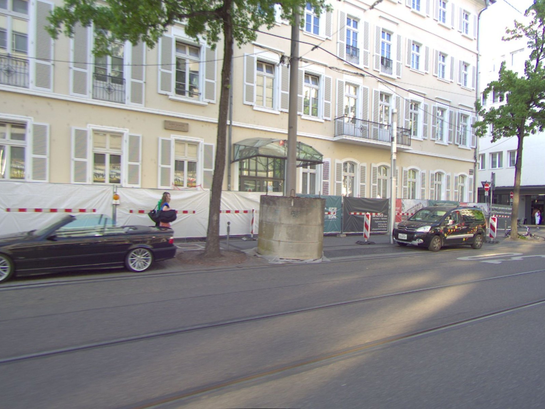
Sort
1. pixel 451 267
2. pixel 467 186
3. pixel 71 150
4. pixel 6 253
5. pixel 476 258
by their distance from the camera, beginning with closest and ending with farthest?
pixel 6 253 → pixel 451 267 → pixel 476 258 → pixel 71 150 → pixel 467 186

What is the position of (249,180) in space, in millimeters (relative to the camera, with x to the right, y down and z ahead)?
(-1067, -1059, 15395)

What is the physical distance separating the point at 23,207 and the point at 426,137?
21501 mm

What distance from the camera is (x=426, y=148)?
859 inches

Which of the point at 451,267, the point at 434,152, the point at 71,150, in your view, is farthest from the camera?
the point at 434,152

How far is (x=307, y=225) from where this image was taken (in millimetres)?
10264

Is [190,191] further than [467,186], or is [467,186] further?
[467,186]

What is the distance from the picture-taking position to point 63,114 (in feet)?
37.2

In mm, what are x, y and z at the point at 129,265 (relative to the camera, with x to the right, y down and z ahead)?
(-3315, 1358, 7708)

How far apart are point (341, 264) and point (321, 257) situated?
1.60 m

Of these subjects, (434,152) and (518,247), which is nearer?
(518,247)

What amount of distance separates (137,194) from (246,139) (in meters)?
5.42

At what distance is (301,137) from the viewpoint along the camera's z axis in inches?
653

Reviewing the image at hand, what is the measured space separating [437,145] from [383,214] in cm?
748

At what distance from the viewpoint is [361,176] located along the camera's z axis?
1874 cm

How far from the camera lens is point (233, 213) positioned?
548 inches

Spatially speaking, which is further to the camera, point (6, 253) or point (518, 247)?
point (518, 247)

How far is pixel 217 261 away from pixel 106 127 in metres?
6.85

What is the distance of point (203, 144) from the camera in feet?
45.6

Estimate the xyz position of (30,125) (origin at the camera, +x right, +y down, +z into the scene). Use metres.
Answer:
(-7.95, -2.48, 10.84)

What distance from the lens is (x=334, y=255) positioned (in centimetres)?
1111

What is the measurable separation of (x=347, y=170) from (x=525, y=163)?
23.9 metres

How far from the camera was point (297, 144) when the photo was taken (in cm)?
1373
